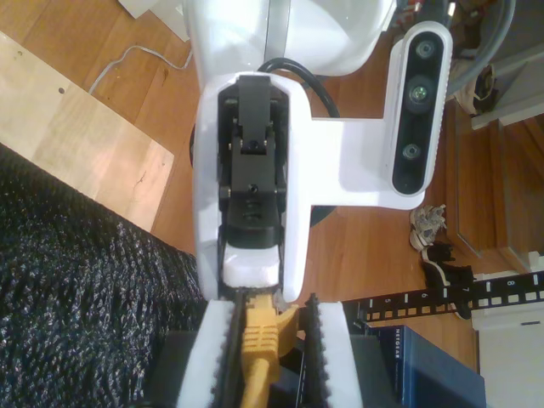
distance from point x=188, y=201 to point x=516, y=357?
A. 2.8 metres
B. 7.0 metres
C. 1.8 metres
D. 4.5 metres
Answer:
A.
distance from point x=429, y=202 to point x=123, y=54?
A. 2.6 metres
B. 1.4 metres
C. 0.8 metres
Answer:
A.
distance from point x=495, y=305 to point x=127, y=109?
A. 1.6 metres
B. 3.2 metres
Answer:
A.
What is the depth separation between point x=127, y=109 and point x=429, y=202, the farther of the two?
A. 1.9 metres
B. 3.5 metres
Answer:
A.
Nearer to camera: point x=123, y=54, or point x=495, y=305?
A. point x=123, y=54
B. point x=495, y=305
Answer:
B.
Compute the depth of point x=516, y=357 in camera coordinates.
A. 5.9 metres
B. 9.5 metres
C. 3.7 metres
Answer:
C.
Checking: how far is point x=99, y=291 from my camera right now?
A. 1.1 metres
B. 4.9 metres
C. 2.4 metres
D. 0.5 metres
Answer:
D.
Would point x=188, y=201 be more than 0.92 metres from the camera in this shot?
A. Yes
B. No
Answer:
A.
